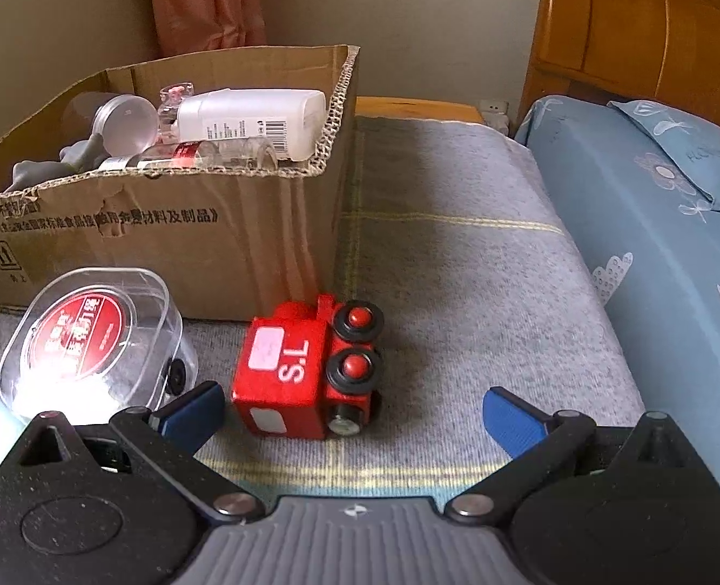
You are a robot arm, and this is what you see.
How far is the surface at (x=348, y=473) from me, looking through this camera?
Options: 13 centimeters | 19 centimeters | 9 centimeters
13 centimeters
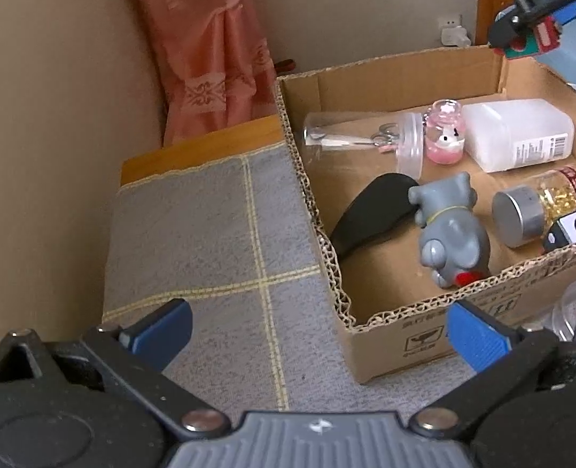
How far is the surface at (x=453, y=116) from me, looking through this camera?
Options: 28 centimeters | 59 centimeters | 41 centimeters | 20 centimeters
28 centimeters
